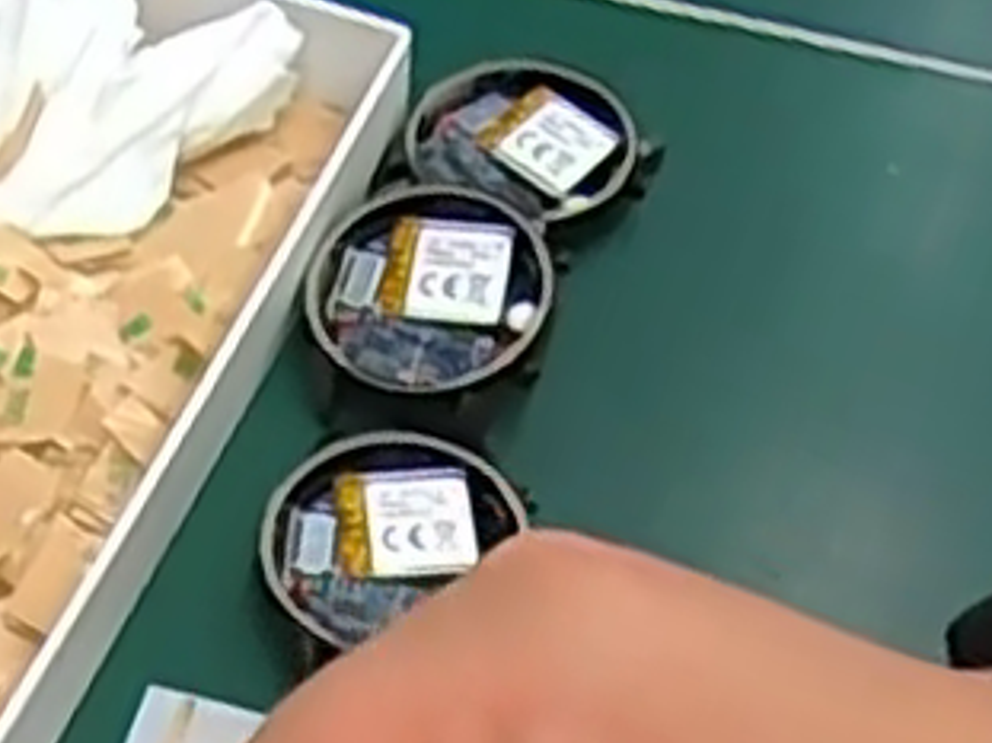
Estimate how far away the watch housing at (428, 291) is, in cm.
35.2
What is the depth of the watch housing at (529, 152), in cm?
38.4
